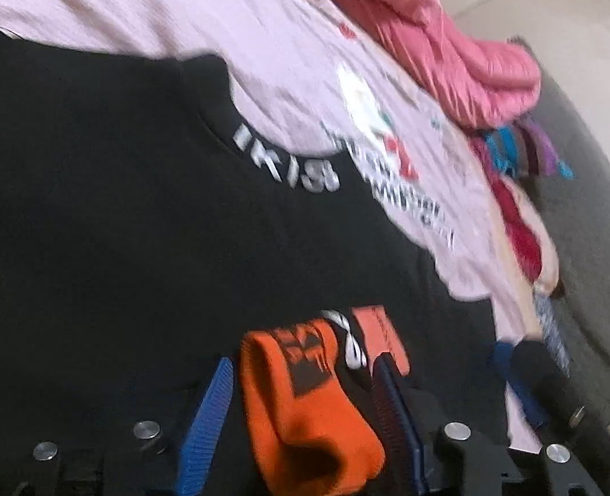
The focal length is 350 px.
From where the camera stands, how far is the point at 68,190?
10.2 centimetres

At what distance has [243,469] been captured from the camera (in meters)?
0.115

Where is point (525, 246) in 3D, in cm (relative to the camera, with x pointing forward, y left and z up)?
(102.4, -74.0, 1.9)

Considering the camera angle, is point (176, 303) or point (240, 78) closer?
point (176, 303)

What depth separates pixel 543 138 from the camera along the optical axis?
1195mm

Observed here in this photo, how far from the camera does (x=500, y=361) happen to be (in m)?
0.165

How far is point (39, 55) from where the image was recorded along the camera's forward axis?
4.11 inches

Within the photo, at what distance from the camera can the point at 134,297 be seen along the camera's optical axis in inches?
4.23

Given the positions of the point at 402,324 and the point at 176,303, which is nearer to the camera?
the point at 176,303

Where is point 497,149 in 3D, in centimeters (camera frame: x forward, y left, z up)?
(122.5, -76.3, 40.4)

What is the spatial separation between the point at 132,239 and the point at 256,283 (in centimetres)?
5.9

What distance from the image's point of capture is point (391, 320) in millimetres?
229

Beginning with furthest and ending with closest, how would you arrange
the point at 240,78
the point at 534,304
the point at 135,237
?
the point at 534,304 → the point at 240,78 → the point at 135,237

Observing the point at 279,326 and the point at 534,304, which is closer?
the point at 279,326

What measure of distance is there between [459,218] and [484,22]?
2532mm

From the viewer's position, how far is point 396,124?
0.471 m

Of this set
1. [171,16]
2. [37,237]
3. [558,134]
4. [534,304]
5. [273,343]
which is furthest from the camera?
[558,134]

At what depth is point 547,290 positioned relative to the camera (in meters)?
1.091

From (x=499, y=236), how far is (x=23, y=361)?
3.352 feet

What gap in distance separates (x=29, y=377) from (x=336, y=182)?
22.4 cm

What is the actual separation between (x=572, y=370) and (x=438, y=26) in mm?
1281

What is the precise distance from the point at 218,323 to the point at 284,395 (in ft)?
0.132

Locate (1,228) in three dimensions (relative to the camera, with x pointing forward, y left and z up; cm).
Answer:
(7.8, 9.2, 0.8)
